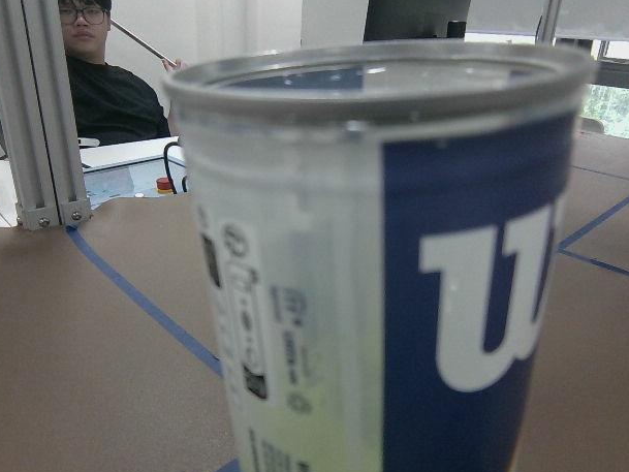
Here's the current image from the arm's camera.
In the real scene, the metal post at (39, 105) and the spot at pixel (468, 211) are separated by 48.4 cm, point to point.
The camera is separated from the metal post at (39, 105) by 47.0 cm.
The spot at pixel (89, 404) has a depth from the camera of 29.3 cm.
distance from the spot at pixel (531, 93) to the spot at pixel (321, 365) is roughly 8.9 cm
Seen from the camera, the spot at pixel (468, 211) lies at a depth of 11.5 cm.
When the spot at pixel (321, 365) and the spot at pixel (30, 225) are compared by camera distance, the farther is the spot at pixel (30, 225).
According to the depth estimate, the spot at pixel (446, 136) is 10.8 cm from the camera.
